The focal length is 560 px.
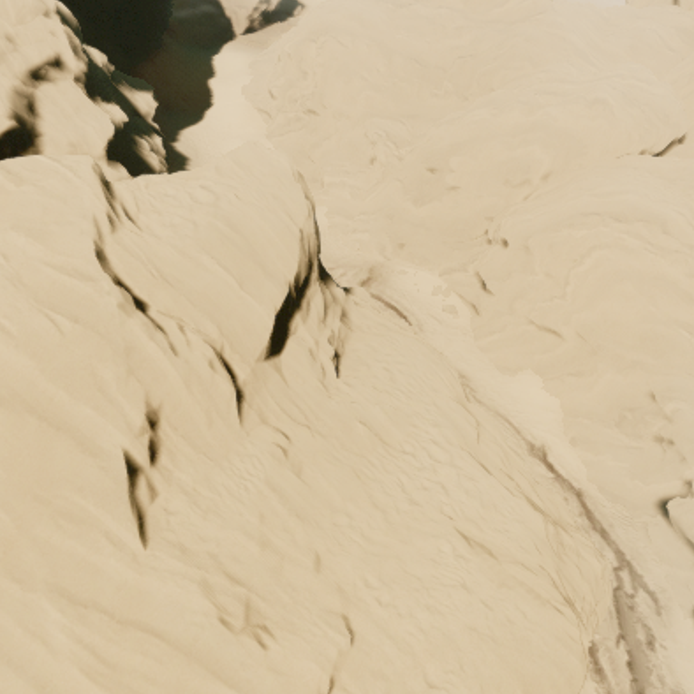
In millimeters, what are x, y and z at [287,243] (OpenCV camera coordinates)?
(-2038, -3359, 18931)

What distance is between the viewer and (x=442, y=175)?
3892 cm

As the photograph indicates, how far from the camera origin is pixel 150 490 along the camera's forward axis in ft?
41.0

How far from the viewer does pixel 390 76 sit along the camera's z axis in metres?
43.4

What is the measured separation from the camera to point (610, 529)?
26.5 meters

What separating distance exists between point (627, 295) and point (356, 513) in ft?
67.5

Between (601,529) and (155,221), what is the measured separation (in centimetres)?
2331

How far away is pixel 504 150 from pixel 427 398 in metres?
21.8

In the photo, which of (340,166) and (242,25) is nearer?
(340,166)

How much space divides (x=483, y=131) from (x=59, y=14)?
82.5ft

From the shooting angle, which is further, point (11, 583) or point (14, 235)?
point (14, 235)

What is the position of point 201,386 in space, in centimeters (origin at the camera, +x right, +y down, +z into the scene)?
(-385, 107, 1445)

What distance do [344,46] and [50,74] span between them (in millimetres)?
22093

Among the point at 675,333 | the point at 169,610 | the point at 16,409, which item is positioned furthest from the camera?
the point at 675,333

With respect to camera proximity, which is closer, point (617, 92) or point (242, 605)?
point (242, 605)

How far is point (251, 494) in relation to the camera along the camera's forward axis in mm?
13899

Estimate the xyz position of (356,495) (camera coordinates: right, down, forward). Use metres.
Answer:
(0.23, 4.35, 16.11)

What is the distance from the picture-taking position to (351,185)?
42.6 m

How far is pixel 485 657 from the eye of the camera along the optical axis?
1335 centimetres

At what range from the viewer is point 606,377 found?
29.7 metres

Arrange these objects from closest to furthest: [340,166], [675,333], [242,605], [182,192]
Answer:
[242,605] → [182,192] → [675,333] → [340,166]

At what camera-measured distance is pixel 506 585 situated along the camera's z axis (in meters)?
15.2

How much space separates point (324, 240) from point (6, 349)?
29.2m
